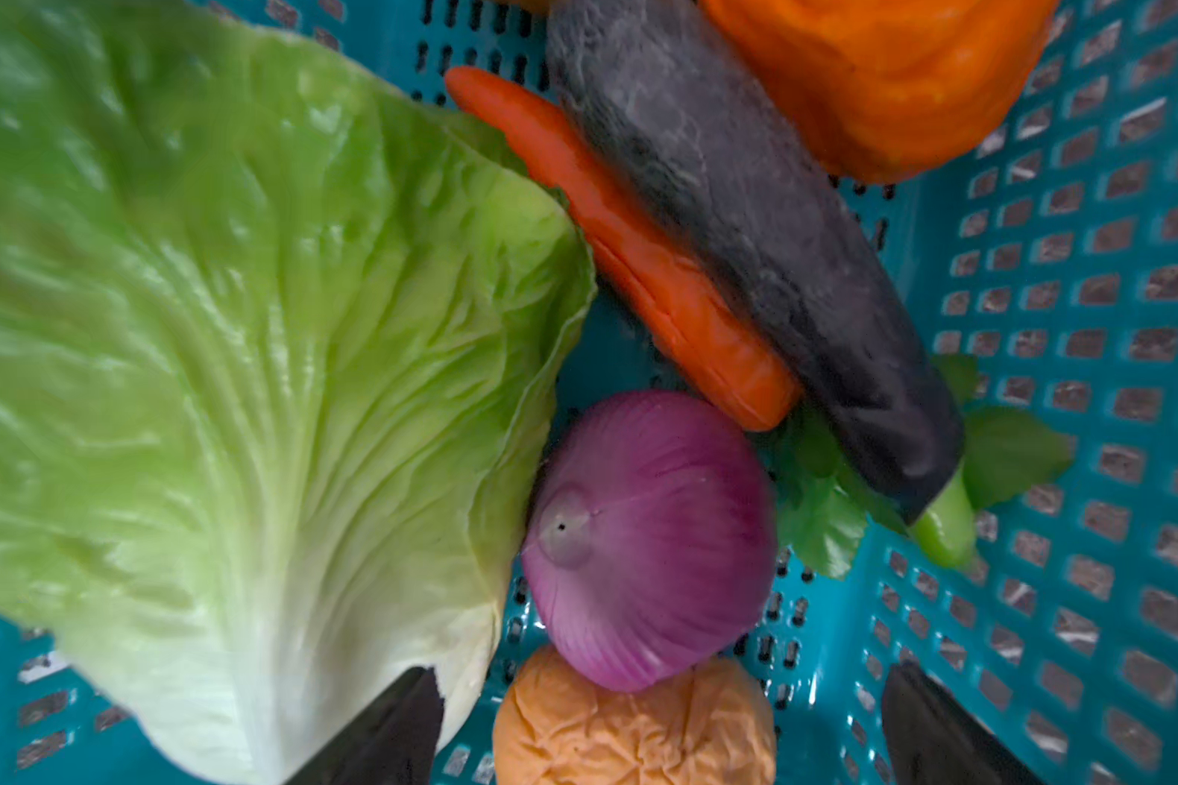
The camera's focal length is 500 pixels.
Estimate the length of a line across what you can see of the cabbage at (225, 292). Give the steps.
Physical size ≈ 12.5 cm
Edge pixels: (113, 697), (296, 38)
Apparent size = sqrt((296 - 113)^2 + (697 - 38)^2) = 684 px
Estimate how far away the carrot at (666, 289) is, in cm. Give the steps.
Physical size ≈ 13.4 cm
Edge pixels: (478, 69), (779, 422)
Apparent size = sqrt((779 - 478)^2 + (422 - 69)^2) = 464 px
Distance from the camera = focal length * physical size / apparent size = 500 * 13.4 / 464 = 14.4 cm
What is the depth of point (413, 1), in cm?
17.0
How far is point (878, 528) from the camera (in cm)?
16.6
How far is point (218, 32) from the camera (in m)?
0.073
